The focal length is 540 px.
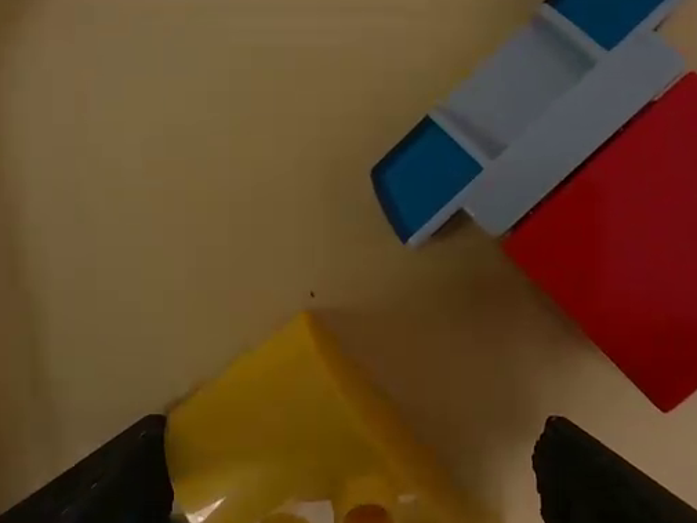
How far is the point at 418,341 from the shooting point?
99mm

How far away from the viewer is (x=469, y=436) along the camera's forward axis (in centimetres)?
10.6

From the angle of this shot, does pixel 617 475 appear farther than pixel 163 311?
No

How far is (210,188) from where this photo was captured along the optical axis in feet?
0.29

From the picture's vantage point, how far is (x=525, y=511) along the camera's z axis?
11.3 cm

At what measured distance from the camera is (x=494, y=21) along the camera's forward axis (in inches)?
3.31

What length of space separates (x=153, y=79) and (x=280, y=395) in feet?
0.17

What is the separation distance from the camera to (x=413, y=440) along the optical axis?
0.10 meters

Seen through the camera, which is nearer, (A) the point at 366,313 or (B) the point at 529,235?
(B) the point at 529,235

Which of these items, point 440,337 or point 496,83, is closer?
point 496,83

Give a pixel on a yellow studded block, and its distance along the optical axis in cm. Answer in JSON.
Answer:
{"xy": [297, 446], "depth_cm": 8.2}

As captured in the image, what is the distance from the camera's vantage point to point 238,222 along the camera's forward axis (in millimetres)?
90

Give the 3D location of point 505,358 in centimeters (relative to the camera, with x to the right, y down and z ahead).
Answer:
(3.0, 1.8, 10.2)

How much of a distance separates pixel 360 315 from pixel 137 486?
0.145ft

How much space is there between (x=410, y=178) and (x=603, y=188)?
0.03 m

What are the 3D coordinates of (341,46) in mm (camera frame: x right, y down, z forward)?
(-1, -34, 83)

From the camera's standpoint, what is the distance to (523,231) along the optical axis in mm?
72
